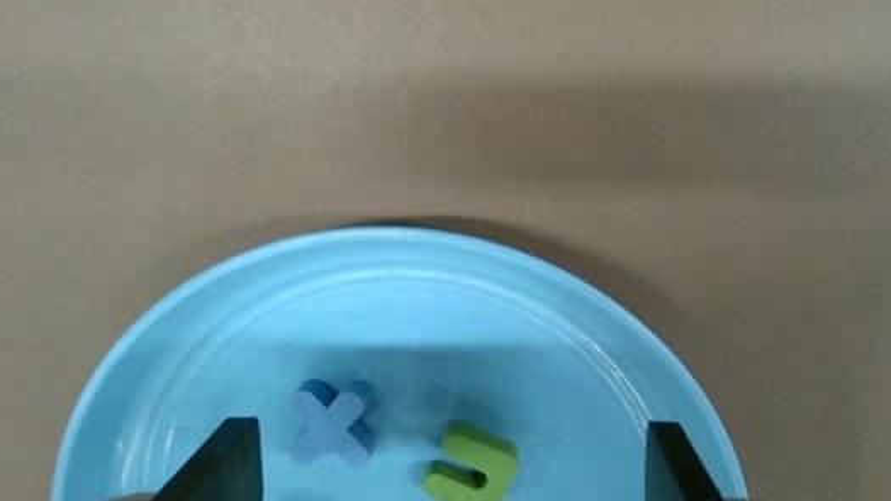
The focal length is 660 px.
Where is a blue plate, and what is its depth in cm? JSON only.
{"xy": [460, 328], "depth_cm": 19.3}
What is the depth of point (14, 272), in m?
0.200
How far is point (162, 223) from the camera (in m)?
0.196
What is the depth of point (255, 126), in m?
0.190
